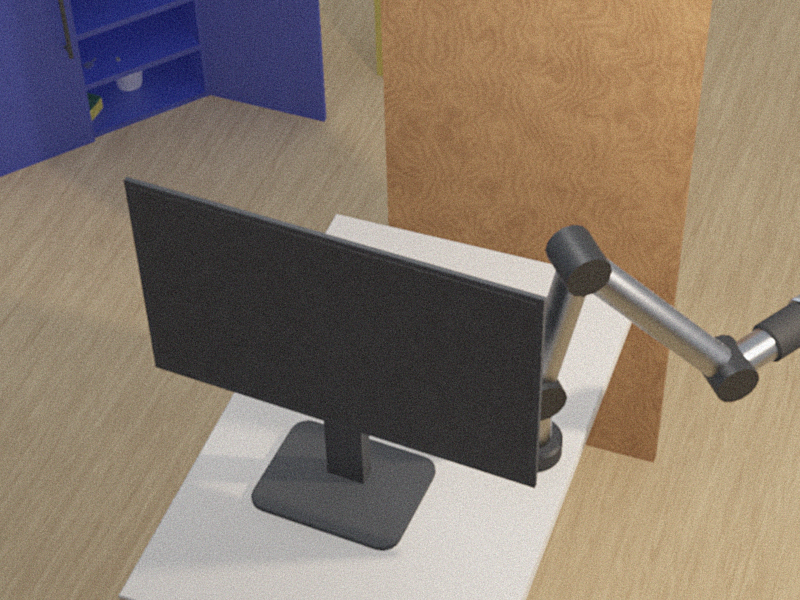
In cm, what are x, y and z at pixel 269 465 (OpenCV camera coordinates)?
(-18.1, 22.9, 253.3)

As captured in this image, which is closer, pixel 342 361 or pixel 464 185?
pixel 342 361

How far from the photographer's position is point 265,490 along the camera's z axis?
2.502m

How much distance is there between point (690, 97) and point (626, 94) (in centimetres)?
10.2

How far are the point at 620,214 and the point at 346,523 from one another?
851mm

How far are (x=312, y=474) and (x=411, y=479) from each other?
13.7cm

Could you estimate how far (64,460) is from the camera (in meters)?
3.474

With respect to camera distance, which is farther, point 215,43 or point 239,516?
point 215,43

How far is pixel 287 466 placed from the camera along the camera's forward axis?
2531 mm

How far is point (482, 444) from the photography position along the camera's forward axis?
91.44 inches

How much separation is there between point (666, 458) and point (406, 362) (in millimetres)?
1292

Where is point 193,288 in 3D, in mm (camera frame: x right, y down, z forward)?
(-266, -15, 2350)

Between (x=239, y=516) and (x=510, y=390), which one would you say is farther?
(x=239, y=516)

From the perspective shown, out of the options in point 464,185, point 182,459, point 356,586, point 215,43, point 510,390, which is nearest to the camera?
point 510,390

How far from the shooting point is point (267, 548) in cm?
244.4

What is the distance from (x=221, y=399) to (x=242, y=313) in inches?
49.36

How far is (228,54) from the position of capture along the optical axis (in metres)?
4.127

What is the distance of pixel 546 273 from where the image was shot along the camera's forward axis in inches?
110.33

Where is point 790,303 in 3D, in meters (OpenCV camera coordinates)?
(0.535, 0.005, 2.504)

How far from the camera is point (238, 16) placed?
403.6 cm

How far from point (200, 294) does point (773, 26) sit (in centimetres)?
242.2

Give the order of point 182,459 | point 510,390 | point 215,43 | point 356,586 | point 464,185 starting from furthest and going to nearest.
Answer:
point 215,43 → point 182,459 → point 464,185 → point 356,586 → point 510,390

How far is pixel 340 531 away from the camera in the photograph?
2.449 m
